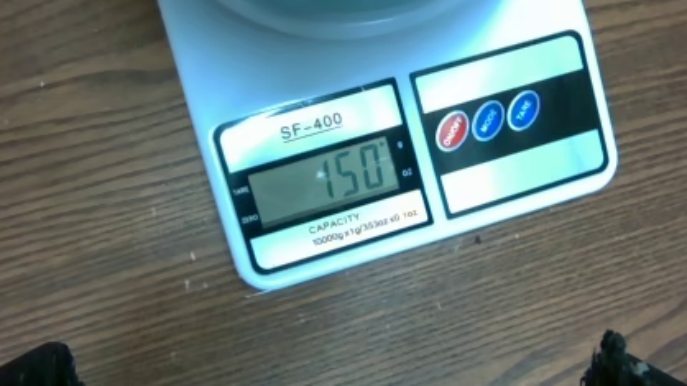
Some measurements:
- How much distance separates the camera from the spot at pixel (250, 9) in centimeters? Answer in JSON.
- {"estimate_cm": 17.3}
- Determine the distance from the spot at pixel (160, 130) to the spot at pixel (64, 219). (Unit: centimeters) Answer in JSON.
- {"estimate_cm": 4.9}
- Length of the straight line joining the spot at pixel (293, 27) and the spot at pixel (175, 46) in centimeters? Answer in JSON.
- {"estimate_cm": 4.3}
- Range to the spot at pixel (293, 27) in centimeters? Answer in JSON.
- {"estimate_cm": 18.1}
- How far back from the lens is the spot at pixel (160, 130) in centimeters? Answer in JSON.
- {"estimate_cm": 20.7}
